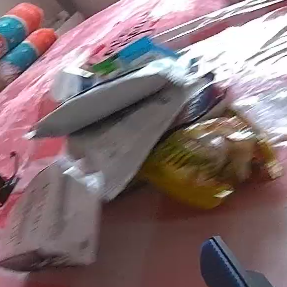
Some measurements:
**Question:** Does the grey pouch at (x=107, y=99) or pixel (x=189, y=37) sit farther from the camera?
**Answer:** Pixel (x=189, y=37).

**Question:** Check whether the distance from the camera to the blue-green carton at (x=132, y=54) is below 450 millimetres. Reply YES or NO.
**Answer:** YES.

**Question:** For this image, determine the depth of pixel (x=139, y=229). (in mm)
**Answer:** 217 millimetres.

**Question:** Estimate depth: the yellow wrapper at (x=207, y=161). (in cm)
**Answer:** 17 centimetres.

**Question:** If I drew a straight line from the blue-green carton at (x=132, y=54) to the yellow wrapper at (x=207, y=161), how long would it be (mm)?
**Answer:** 145 millimetres.

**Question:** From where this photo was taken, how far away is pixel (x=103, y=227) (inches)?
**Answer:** 9 inches.

